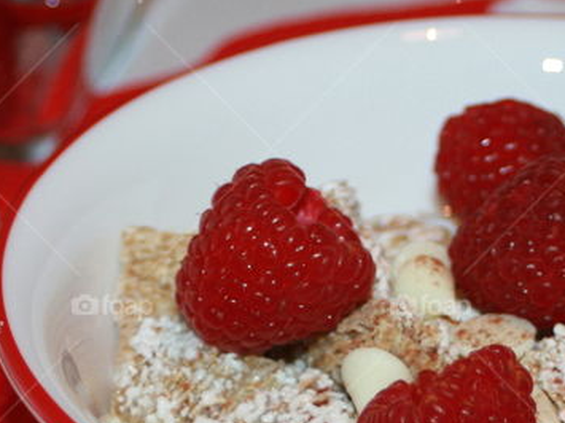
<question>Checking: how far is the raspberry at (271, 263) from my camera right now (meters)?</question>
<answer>0.292 meters</answer>
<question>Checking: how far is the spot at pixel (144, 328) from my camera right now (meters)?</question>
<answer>0.311 meters</answer>
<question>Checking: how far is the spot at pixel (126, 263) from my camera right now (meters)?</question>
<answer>0.318 meters</answer>
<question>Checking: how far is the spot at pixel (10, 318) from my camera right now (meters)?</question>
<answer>0.283 meters</answer>
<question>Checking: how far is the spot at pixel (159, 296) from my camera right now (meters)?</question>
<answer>0.315 meters</answer>
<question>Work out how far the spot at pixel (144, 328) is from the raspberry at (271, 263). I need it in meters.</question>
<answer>0.028 meters</answer>
